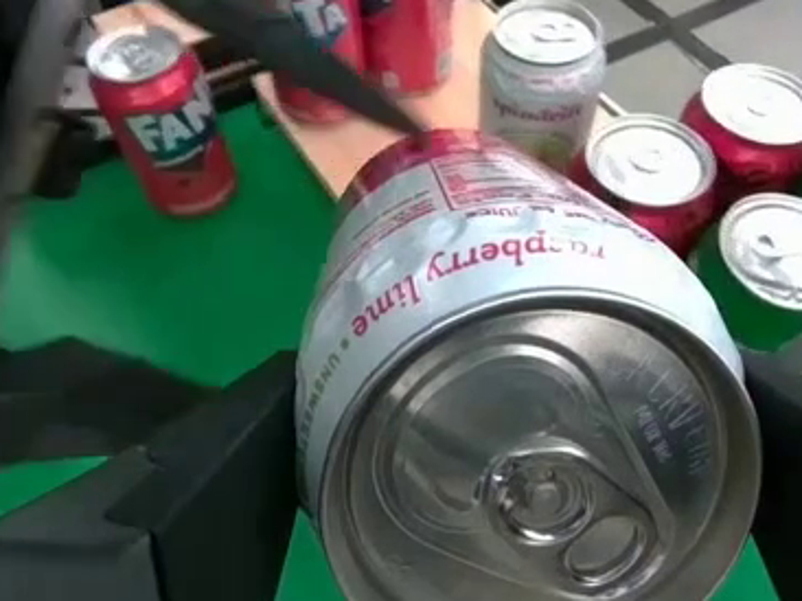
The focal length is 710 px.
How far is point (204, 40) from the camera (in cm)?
58.9
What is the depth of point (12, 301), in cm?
45.6
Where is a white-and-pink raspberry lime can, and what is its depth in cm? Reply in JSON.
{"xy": [511, 393], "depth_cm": 8.3}
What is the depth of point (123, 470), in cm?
6.8
